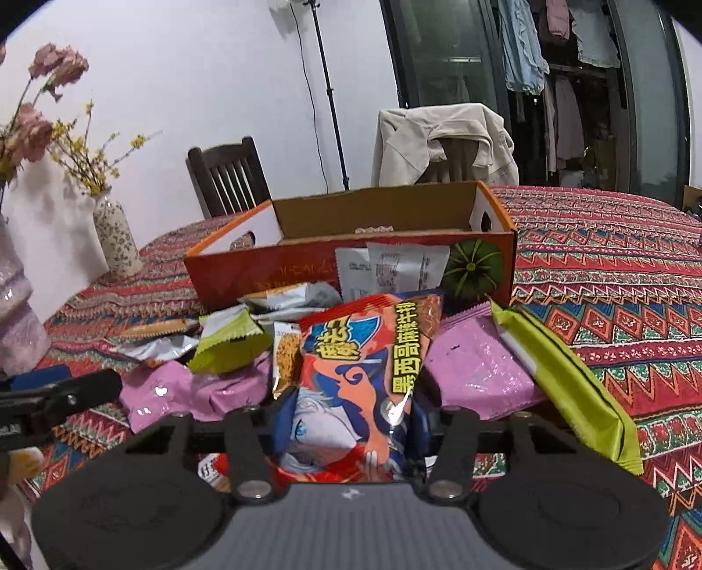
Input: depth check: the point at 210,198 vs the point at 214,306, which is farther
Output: The point at 210,198
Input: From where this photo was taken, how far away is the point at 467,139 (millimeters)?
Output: About 1045 mm
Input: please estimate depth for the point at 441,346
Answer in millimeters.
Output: About 205 mm
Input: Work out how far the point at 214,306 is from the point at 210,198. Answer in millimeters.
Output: About 744 mm
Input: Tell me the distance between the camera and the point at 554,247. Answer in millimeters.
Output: About 350 mm
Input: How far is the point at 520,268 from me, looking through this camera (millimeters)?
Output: About 317 mm
